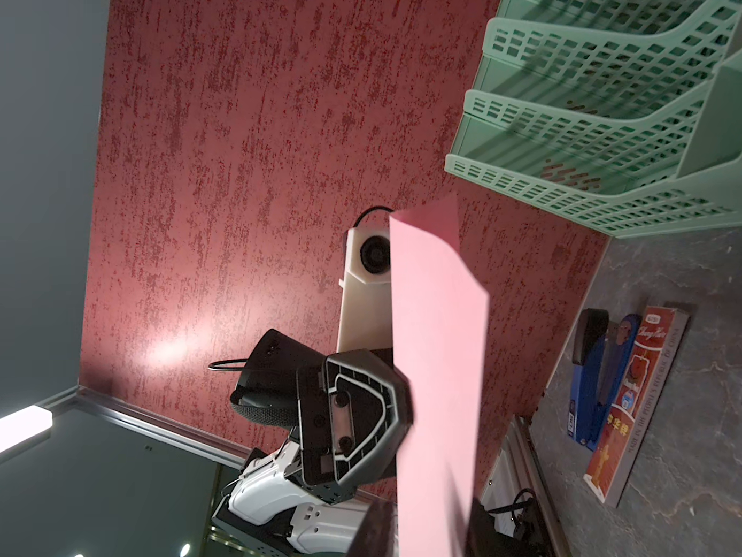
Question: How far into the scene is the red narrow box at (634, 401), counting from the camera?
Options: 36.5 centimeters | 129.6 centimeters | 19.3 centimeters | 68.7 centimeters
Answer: 36.5 centimeters

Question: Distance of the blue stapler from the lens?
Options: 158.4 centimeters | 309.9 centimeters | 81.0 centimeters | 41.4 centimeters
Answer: 41.4 centimeters

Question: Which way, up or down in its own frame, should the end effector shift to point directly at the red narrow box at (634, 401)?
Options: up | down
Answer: down

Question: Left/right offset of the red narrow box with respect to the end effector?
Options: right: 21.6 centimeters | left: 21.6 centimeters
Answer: right: 21.6 centimeters

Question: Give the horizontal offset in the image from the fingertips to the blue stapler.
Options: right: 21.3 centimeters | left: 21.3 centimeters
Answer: right: 21.3 centimeters

